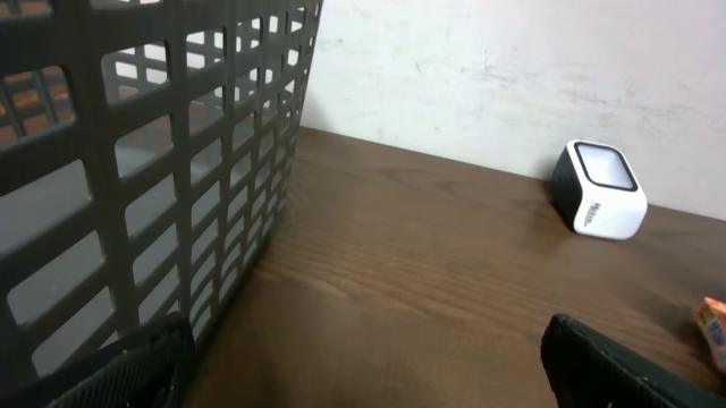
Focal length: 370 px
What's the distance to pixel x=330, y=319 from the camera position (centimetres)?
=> Estimated at 30.4 cm.
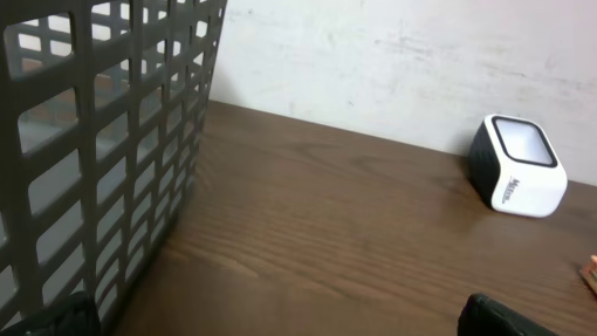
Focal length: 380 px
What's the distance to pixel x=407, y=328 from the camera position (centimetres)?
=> Estimated at 30.9 cm.
